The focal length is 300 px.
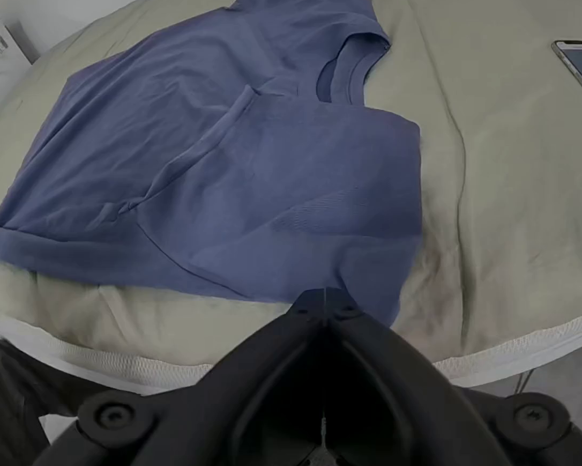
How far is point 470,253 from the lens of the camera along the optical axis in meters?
0.174

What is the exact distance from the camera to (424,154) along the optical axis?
0.699 ft

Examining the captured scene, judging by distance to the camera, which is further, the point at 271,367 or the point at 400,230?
the point at 400,230

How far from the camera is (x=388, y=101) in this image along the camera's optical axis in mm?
245

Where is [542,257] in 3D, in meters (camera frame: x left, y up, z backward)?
(-0.162, -0.026, -0.156)

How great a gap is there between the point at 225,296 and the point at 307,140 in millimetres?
126

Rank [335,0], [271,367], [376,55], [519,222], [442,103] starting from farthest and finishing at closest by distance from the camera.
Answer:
[335,0]
[376,55]
[442,103]
[519,222]
[271,367]

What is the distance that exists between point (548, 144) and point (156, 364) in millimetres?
353

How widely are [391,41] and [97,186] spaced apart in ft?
1.236

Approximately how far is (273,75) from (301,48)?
0.184ft

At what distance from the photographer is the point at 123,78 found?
400 millimetres

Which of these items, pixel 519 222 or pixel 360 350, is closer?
pixel 360 350

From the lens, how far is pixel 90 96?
41.9 cm

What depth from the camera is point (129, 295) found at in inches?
9.09

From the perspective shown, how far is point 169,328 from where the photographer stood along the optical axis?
21.5cm

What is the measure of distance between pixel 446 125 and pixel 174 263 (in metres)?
0.240

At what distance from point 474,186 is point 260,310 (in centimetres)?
17.2

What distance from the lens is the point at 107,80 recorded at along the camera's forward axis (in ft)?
1.406

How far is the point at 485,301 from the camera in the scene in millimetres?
161

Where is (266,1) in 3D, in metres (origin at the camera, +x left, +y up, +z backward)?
(0.049, 0.353, -0.377)

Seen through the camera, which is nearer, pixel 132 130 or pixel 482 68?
pixel 482 68

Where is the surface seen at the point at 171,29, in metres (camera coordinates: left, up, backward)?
(0.229, 0.349, -0.438)

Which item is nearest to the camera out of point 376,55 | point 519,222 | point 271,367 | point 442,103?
point 271,367
